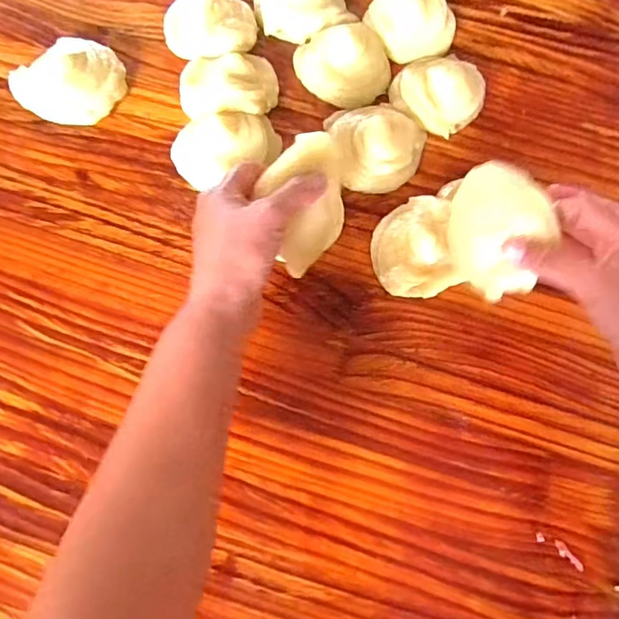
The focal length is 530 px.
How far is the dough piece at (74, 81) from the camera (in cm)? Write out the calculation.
Endpoints: (7, 83), (127, 83)
True size: about 10.4 cm
Size in the image = 127 - 7 = 120 px
Distance from the camera = focal length * true size / size in the image = 530 * 10.4 / 120 = 45.9 cm
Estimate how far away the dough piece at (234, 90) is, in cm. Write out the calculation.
Endpoints: (178, 90), (278, 83)
True size: about 8.7 cm
Size in the image = sqrt((278 - 178)^2 + (90 - 83)^2) = 100 px
Distance from the camera = focal length * true size / size in the image = 530 * 8.7 / 100 = 46.1 cm
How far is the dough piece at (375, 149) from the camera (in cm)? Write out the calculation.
Endpoints: (328, 135), (427, 135)
True size: about 8.4 cm
Size in the image = 427 - 328 = 99 px
Distance from the camera = focal length * true size / size in the image = 530 * 8.4 / 99 = 45.0 cm
